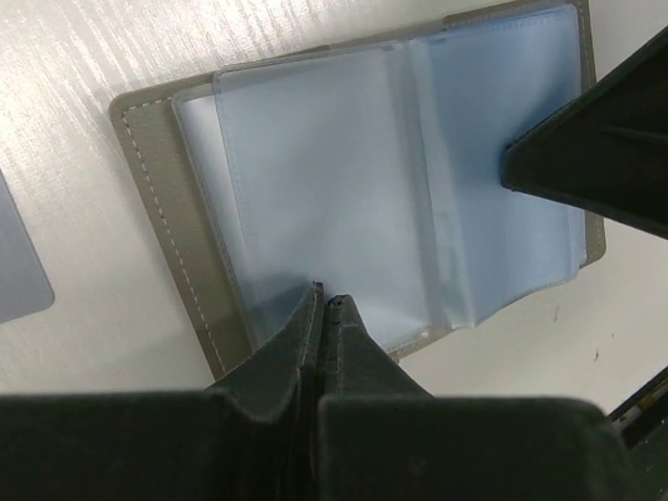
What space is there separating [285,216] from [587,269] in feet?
0.438

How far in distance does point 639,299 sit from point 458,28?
0.153 m

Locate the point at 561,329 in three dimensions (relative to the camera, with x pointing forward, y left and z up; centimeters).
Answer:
(20.2, -9.6, -3.3)

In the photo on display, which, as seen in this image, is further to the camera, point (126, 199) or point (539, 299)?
point (539, 299)

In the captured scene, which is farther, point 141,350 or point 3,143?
point 141,350

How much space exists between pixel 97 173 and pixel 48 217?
1.6 cm

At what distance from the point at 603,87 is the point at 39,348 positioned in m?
0.165

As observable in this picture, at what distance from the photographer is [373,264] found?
15.7 centimetres

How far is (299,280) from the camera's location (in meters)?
0.150

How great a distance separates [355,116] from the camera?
5.65 inches

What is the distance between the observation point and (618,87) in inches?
4.96

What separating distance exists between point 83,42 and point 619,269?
213 millimetres

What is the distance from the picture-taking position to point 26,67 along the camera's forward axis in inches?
4.57

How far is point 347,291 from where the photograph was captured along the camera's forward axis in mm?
156

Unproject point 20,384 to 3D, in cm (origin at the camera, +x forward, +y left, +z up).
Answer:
(13.1, 8.1, -3.5)

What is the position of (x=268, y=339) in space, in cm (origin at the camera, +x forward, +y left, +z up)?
(15.1, 2.0, -2.7)

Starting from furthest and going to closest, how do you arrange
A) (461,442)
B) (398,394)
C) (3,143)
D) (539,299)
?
(539,299) → (3,143) → (398,394) → (461,442)

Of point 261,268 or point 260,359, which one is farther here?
point 261,268

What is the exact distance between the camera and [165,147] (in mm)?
131

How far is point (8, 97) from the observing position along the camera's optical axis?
4.57 inches

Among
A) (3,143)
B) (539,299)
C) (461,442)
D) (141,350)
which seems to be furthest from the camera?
(539,299)

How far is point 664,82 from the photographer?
0.117 metres

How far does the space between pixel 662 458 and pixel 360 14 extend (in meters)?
0.271
